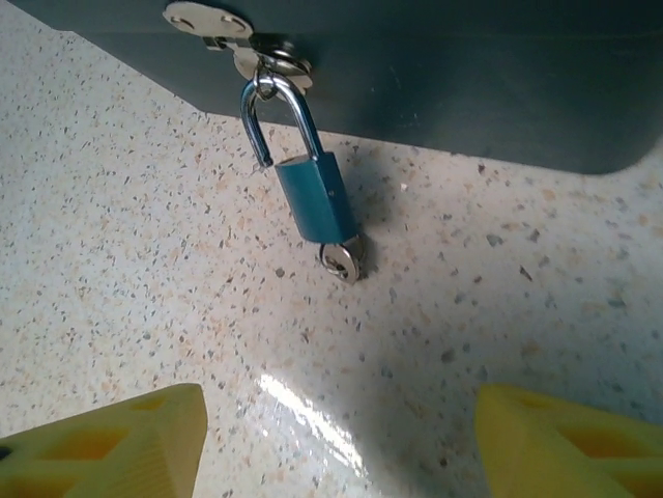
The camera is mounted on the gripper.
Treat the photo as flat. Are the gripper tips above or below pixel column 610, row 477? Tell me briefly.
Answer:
The gripper tips appear above pixel column 610, row 477 in the photo.
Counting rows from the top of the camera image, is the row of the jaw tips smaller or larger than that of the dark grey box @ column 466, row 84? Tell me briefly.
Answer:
The row number is larger for the jaw tips.
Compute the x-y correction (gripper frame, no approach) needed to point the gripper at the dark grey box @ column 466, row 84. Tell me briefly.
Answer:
You'd move 2.5 cm right and 6.7 cm up.
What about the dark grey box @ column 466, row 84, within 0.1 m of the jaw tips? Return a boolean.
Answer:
True
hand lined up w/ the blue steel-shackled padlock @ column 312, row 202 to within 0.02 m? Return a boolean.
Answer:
False
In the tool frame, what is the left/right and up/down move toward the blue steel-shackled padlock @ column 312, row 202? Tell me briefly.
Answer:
Shift 0.7 cm left and 3.6 cm up.
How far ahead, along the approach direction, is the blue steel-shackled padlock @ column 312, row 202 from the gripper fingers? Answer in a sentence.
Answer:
The gripper's remaining advance to be level with the blue steel-shackled padlock @ column 312, row 202 is 3.7 cm.
